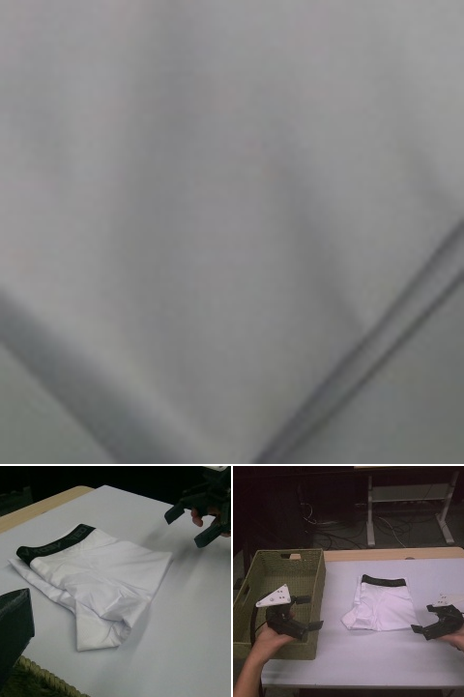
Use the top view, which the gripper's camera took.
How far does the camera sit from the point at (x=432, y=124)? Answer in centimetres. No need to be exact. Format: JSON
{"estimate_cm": 18}
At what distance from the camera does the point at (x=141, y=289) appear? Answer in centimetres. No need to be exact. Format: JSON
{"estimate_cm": 16}
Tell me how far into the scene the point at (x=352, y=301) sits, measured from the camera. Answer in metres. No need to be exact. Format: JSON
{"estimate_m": 0.16}
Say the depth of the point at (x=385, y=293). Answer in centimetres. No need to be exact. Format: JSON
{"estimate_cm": 16}
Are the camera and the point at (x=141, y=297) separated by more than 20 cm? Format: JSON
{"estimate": false}
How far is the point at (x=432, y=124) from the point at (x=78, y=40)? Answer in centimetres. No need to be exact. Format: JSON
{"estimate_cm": 7}
